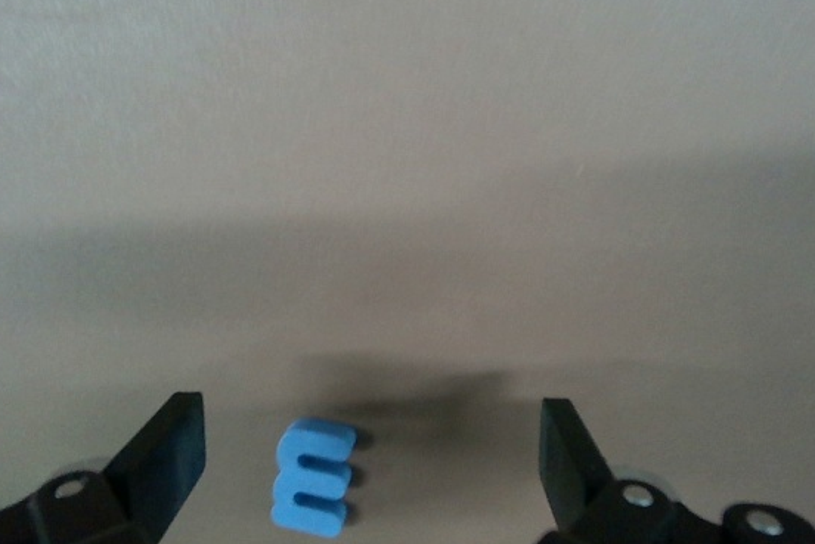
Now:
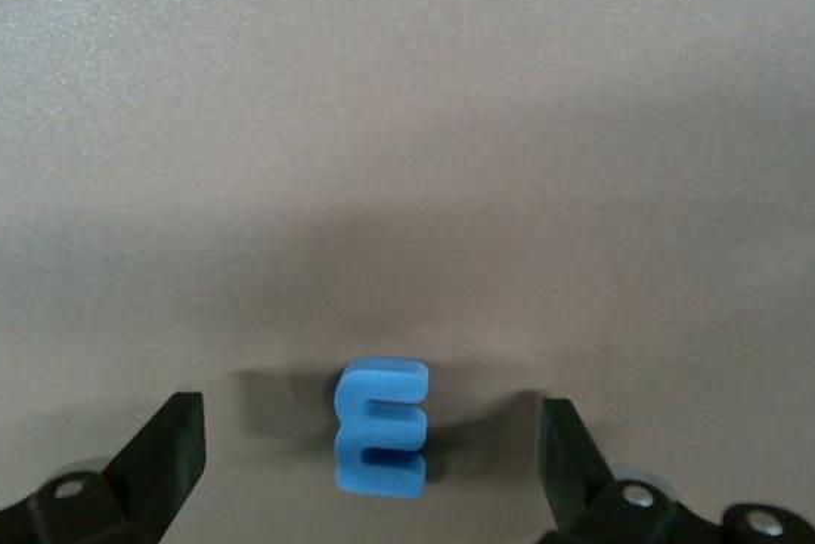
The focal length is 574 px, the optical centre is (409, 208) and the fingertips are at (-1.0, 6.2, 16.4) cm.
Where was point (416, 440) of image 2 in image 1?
[339, 491]
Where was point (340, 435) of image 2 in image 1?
[278, 479]
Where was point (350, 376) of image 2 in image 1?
[292, 432]
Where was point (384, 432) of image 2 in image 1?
[314, 481]
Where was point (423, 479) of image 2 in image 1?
[341, 523]
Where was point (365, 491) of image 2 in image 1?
[294, 527]
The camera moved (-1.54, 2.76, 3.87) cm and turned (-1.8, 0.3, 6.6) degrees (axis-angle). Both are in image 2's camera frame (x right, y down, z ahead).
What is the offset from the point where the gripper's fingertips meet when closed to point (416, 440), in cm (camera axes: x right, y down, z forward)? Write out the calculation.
Same point in image 1: (339, 491)
Lens distortion: small
With the camera's turn undone = (339, 491) rotated by (1.8, -0.3, -6.6) degrees = (369, 475)
Parallax in x = 369 − 416 = -47 px
Pixels from centre = 369 − 409 = -40 px
Depth = (focal length × move right − pixels from centre × move ahead) / parallax = (574 × (-1.54) − (-40) × 3.87) / (-47) = (-883.96 − (-154.8)) / (-47) = -729.16 / (-47) = 15.5 cm
Right of the camera = (x − centre x) × depth / focal length = (416 − 409) × 15.5 / 574 = 0.2 cm
Down from the camera = (y − centre y) × depth / focal length = (440 − 208) × 15.5 / 574 = 6.3 cm
Offset = (right, down, depth) − fingertips = (0.2, 6.3, 15.5) − (-1.0, 6.2, 16.4) = (1.2, 0.1, -0.9) cm
Between the fingers? yes
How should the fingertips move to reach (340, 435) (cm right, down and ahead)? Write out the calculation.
Same point in image 1: (278, 479)
Lens distortion: small
With the camera's turn undone = (278, 479) rotated by (1.8, -0.3, -6.6) degrees = (307, 471)
Parallax in y = 471 − 435 = 36 px
Pixels from centre = 471 − 208 = 263 px
Depth = (focal length × move down − pixels from centre × move ahead) / parallax = (574 × 2.76 − 263 × 3.87) / 36 = (1584.24 − 1017.81) / 36 = 566.43 / 36 = 15.7 cm
Right of the camera = (x − centre x) × depth / focal length = (340 − 409) × 15.7 / 574 = -1.9 cm
Down from the camera = (y − centre y) × depth / focal length = (435 − 208) × 15.7 / 574 = 6.2 cm
Offset = (right, down, depth) − fingertips = (-1.9, 6.2, 15.7) − (-1.0, 6.2, 16.4) = (-0.9, 0.0, -0.7) cm
Between the fingers? yes
